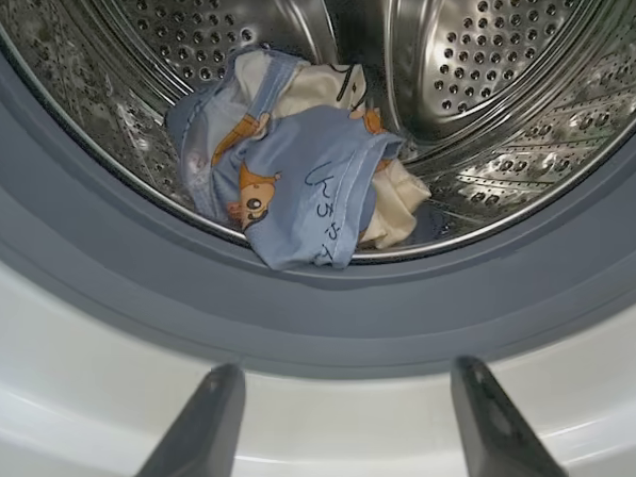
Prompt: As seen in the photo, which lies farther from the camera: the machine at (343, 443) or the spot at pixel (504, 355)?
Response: The machine at (343, 443).

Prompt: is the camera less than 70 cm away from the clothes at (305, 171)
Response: Yes.

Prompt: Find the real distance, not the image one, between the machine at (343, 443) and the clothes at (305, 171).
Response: Approximately 13.9 cm.

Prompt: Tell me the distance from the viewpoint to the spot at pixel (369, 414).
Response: Approximately 24.5 cm.

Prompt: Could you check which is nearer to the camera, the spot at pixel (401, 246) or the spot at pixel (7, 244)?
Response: The spot at pixel (7, 244).

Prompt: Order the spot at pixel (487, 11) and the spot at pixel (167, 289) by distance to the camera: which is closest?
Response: The spot at pixel (167, 289).

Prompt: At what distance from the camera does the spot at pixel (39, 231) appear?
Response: Approximately 18.2 cm.

